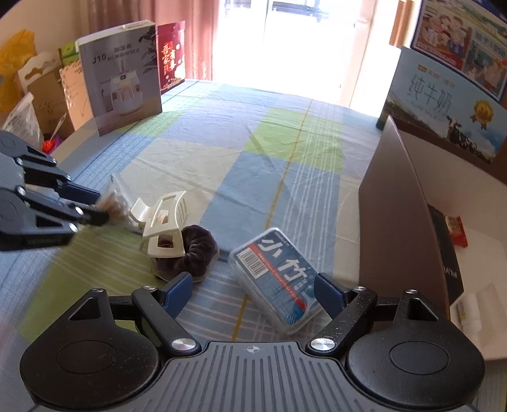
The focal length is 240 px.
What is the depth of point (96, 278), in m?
0.197
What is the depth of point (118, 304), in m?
0.080
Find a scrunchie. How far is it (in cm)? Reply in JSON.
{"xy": [190, 254], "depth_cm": 19.2}
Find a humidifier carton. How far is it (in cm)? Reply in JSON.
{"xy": [124, 76], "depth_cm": 30.2}
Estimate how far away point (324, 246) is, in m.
0.244
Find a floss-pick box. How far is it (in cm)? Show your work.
Location: (279, 273)
Edge pixels: (254, 300), (304, 257)
Size in the image = √((304 − 254)² + (300 − 257)²) = 66 px
Physical size ≈ 5.6 cm
Depth = focal length × physical size / size in the image = 240 × 5.6 / 66 = 20.4 cm
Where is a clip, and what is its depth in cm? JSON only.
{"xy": [163, 228], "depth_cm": 18.2}
